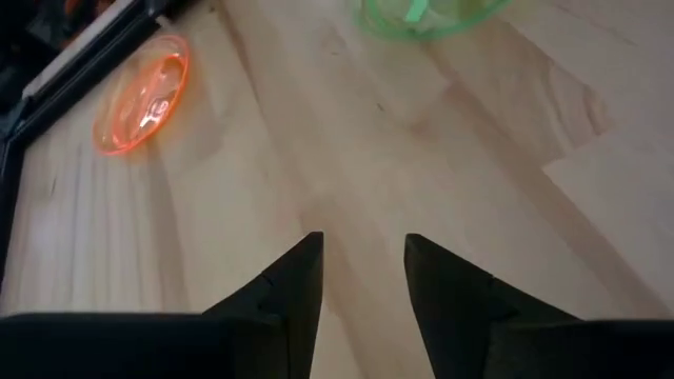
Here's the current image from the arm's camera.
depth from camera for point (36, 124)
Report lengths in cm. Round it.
52
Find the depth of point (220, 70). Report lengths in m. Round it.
0.36
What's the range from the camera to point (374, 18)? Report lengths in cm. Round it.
28
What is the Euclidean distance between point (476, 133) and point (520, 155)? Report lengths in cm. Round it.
3
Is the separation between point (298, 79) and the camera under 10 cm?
no
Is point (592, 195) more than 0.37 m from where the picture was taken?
no
